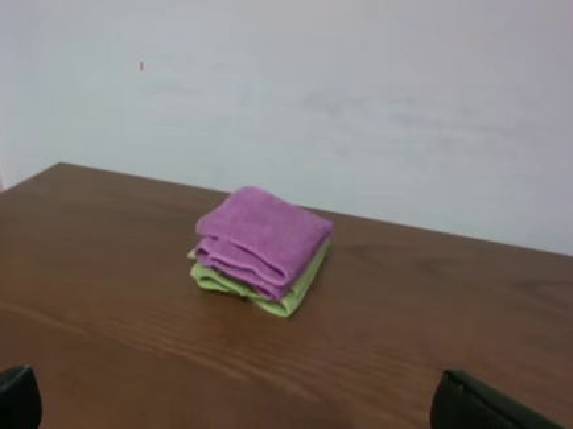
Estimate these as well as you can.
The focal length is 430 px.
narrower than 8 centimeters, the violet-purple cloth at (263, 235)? No.
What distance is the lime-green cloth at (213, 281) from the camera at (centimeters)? 45.8 centimeters.
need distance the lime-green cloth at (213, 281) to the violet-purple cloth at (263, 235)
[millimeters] 76 millimeters.
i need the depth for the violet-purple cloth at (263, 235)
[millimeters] 431 millimeters.
